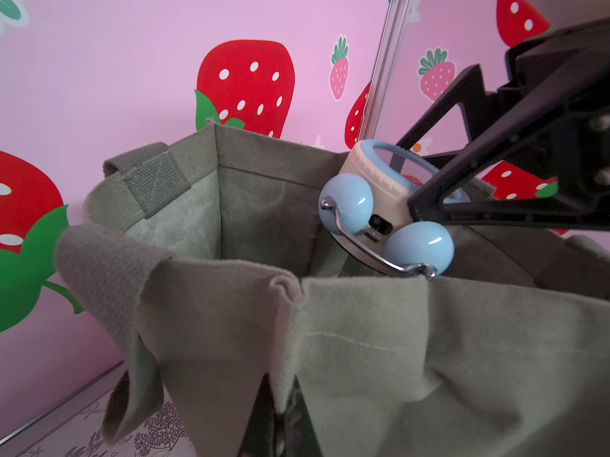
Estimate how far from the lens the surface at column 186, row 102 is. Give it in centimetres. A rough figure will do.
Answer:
about 27 cm
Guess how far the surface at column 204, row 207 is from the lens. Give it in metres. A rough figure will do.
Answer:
about 0.21 m
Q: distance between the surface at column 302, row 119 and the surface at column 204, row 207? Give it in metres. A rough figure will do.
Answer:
about 0.30 m
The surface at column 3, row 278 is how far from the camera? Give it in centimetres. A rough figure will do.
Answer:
about 19 cm
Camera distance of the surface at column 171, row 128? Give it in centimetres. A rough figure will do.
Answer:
about 27 cm
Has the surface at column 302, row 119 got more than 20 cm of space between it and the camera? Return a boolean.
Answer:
true
